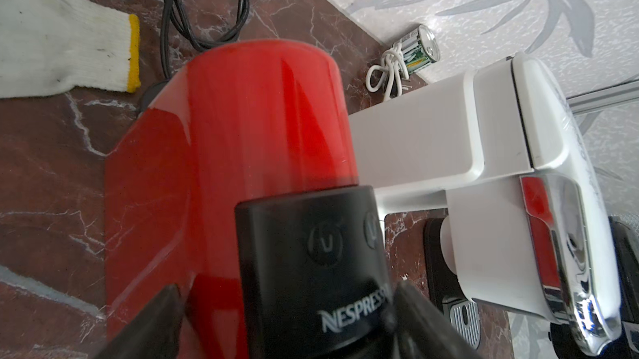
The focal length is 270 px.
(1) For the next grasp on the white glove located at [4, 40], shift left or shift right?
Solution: left
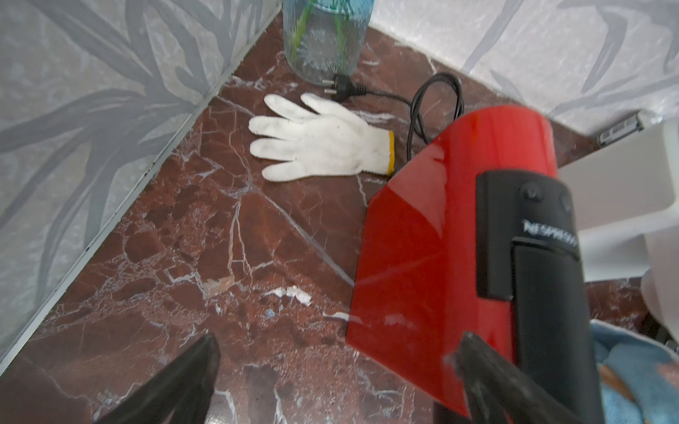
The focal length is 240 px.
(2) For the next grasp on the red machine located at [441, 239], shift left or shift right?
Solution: right
